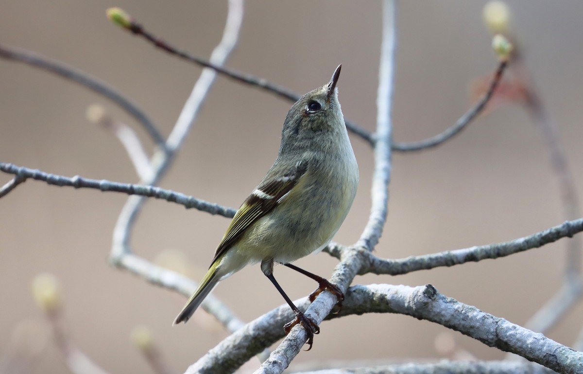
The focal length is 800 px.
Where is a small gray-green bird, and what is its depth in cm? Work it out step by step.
Pixel: (293, 201)
Endpoints: (186, 320), (340, 65)
Size in the image = sqrt((340 - 186)**2 + (320 - 65)**2) = 298 px
Physical size ~ 10.0 cm
Distance from the camera = focal length * physical size / size in the image = 800 * 10.0 / 298 = 26.8 cm
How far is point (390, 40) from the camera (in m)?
0.335
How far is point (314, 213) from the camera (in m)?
0.259
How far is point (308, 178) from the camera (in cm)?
26.4
